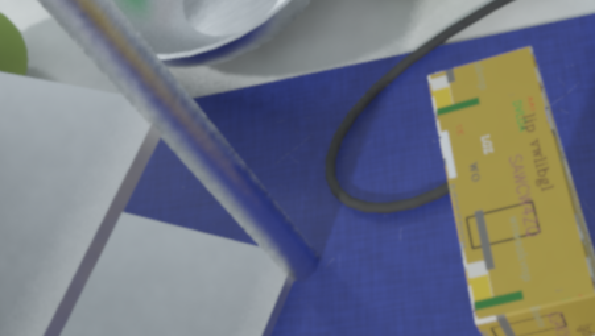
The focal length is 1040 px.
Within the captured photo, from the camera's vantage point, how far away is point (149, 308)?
584 millimetres

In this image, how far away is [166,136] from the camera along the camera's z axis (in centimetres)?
44.5

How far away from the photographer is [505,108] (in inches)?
14.15

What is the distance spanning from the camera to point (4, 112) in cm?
47.3

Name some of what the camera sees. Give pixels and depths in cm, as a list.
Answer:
- box (521, 236): 33.4 cm

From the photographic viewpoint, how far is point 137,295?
0.59 meters

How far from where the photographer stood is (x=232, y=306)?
1.856 ft
